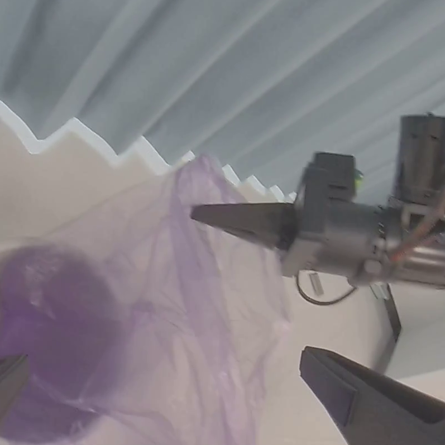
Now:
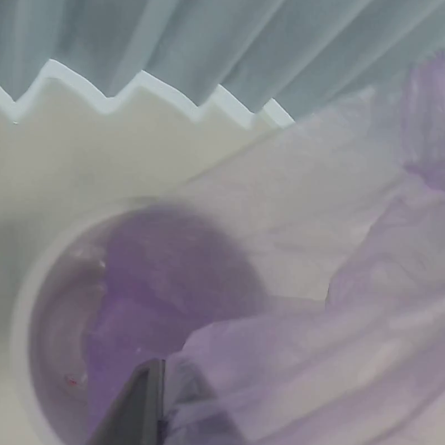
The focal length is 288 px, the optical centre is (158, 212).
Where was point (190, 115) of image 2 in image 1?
[110, 161]
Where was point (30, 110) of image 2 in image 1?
out of view
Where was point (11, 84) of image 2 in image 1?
out of view
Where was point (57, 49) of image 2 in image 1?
[1, 91]
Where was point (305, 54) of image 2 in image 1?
[217, 121]
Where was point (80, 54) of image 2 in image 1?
[20, 99]
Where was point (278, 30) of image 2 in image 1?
[196, 98]
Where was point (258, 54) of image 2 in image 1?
[177, 116]
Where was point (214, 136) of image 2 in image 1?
[129, 183]
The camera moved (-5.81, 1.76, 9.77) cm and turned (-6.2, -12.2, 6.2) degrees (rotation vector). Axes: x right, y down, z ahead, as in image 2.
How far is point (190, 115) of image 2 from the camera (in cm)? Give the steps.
In image 1: (110, 161)
Lens distortion: small
Corrected for the turn = (110, 161) rotated by (6.2, 12.2, -6.2) degrees = (164, 131)
Shift in x = 164 - 190 = -26 px
Pixels from centre = 164 - 158 = 6 px
Depth = (focal length · move right - pixels from centre · move ahead) / shift = (288 · (-5.81) - 6 · 9.77) / (-26) = (-1673.28 - 58.62) / (-26) = -1731.9 / (-26) = 66.6 cm
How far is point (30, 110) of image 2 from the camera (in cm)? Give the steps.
In image 1: out of view, so can't triangulate
Depth ≈ 50.0 cm
